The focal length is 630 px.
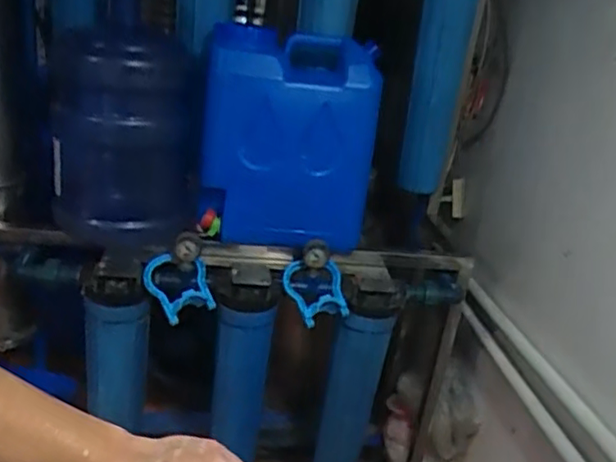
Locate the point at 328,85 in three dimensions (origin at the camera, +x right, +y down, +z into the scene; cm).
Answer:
(3.8, -26.2, 114.2)

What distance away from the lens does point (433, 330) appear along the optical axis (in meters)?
1.648

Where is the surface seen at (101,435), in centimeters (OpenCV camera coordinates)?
(-14.9, 14.8, 45.9)

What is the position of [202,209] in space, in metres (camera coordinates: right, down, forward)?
(-0.195, -0.040, 1.176)

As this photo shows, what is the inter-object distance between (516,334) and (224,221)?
63.2 centimetres

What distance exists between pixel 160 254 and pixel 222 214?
13.7cm

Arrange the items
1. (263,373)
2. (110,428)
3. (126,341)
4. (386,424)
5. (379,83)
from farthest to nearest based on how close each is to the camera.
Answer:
(386,424) → (263,373) → (126,341) → (379,83) → (110,428)

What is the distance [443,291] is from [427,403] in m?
0.390

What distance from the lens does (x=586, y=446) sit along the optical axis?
3.453 feet

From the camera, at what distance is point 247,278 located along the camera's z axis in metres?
1.179

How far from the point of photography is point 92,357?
1.189m

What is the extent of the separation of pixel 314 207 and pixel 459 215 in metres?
0.579

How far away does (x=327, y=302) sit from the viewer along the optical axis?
1185 millimetres

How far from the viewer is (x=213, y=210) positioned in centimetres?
117.4

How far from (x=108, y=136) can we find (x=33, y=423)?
0.724 metres

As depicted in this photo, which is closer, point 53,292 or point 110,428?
point 110,428

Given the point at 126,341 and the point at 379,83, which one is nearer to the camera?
the point at 379,83

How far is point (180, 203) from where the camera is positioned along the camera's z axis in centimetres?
117.0

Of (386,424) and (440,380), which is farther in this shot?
(386,424)

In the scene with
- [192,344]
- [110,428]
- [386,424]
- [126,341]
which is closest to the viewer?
[110,428]

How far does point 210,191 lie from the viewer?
1.157 meters

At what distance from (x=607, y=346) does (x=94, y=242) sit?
115.5 cm

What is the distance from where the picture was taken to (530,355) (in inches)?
49.03
